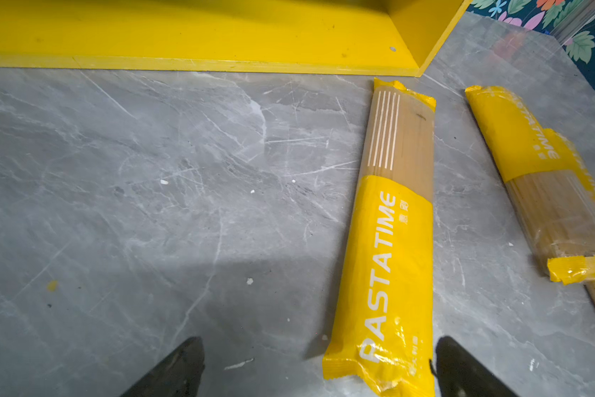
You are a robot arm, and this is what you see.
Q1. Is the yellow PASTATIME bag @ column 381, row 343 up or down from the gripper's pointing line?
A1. Down

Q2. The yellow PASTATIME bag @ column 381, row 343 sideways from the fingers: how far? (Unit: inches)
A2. Right by 1.7 inches

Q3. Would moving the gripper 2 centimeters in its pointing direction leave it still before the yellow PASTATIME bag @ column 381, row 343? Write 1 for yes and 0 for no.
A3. 1

